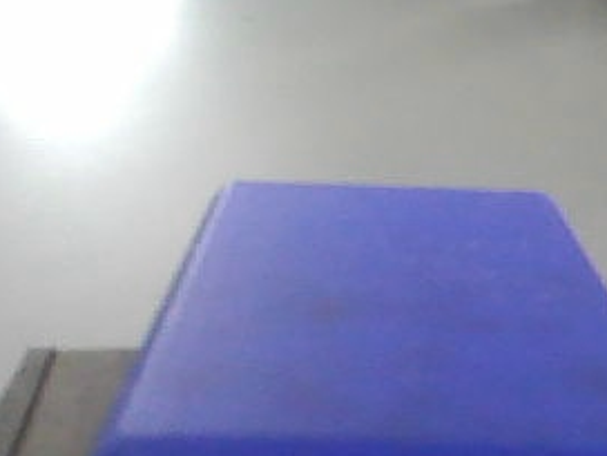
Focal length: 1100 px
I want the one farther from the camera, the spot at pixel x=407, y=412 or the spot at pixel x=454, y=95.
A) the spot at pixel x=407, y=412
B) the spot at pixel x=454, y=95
B)
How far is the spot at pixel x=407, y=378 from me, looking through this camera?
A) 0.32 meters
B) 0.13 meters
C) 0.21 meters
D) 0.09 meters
D)
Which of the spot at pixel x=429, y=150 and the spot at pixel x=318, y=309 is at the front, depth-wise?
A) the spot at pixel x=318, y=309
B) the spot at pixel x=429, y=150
A)
